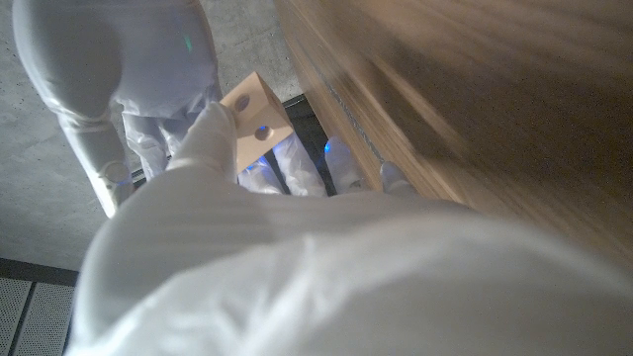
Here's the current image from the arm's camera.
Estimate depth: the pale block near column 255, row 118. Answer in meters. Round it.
0.12
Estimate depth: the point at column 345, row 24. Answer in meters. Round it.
0.24
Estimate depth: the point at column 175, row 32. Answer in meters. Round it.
0.16
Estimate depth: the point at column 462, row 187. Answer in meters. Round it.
0.16
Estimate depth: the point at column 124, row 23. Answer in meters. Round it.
0.14
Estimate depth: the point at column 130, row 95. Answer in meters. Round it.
0.16
